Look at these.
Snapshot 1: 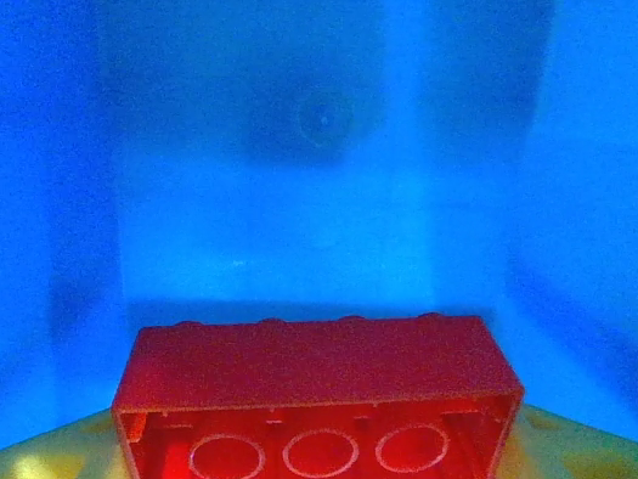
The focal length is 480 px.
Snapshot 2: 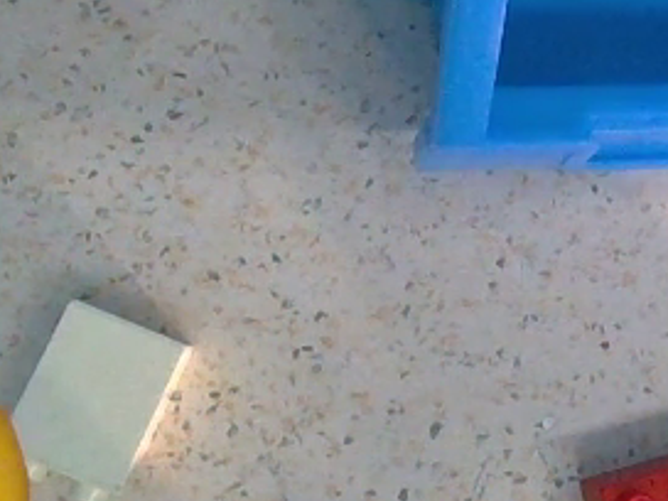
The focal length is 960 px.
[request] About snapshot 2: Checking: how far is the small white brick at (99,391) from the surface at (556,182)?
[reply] approx. 136mm
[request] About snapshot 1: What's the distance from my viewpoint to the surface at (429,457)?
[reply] approx. 82mm
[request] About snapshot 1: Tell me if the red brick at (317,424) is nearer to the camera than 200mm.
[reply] yes
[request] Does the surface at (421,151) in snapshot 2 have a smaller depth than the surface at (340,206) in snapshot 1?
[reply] no
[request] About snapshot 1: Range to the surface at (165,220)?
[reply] approx. 148mm
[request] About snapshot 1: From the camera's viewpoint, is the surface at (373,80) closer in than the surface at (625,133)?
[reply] no
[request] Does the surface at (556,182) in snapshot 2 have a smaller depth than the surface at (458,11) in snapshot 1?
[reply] no
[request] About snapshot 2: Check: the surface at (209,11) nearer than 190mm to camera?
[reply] no
